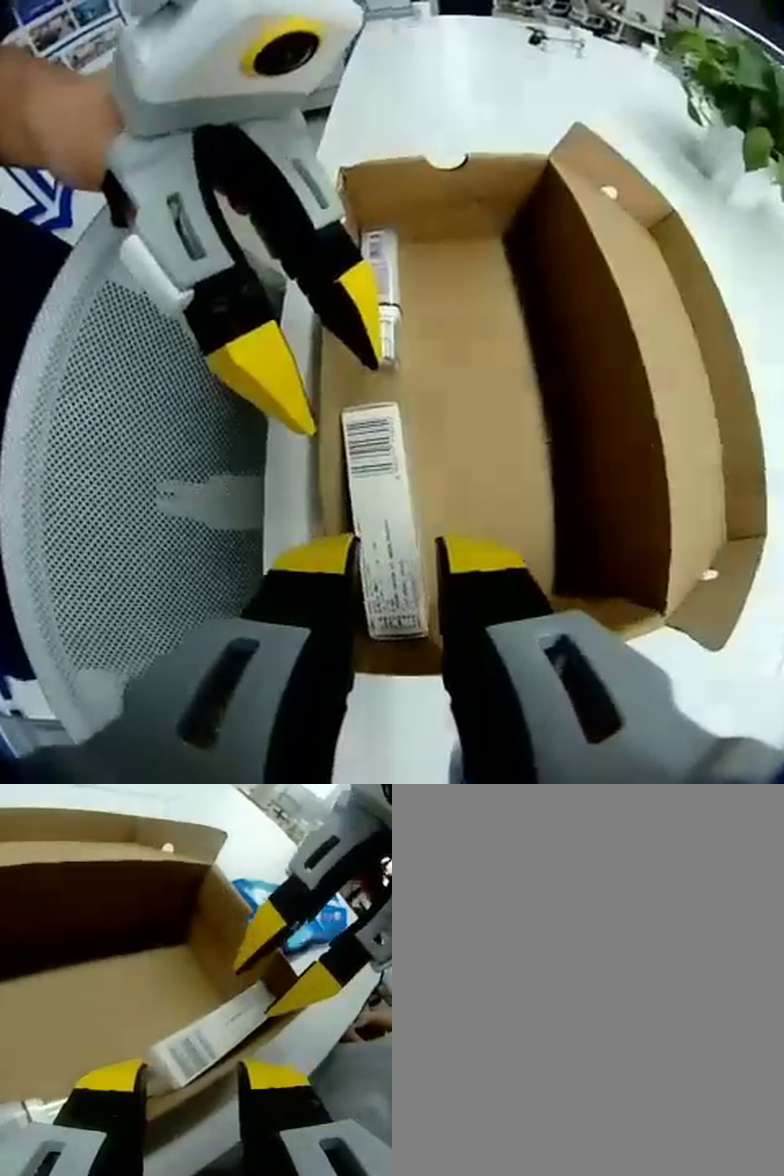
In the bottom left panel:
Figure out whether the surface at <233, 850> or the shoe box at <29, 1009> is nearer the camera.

shoe box at <29, 1009>

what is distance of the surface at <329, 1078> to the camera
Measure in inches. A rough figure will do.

12

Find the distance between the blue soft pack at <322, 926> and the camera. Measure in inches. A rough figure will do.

17

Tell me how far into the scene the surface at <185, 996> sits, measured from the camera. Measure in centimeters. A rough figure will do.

26

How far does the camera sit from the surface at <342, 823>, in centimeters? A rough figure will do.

12

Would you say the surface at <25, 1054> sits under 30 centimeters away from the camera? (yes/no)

yes

